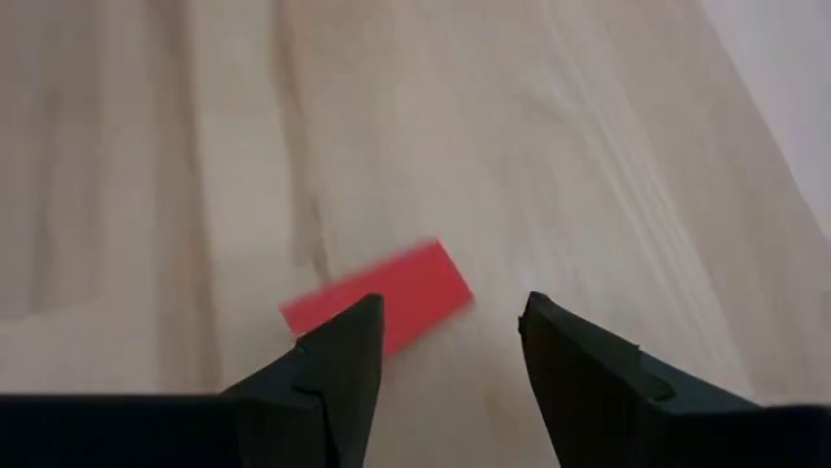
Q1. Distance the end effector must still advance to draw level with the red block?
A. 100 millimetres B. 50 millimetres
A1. B. 50 millimetres

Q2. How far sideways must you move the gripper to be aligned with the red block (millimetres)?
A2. Left by 11 millimetres.

